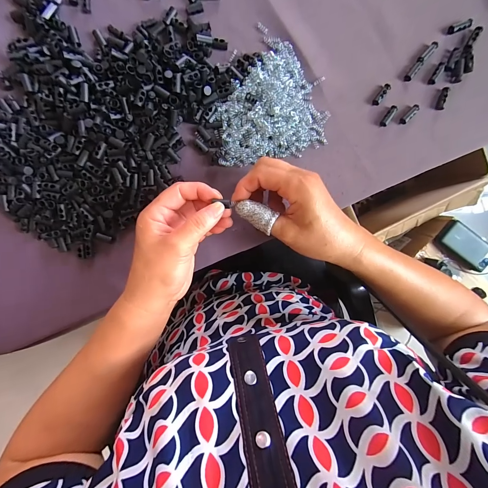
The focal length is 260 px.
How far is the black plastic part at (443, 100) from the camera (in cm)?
31.3
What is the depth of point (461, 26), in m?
0.30
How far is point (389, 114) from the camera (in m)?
0.31
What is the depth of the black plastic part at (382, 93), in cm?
31.0
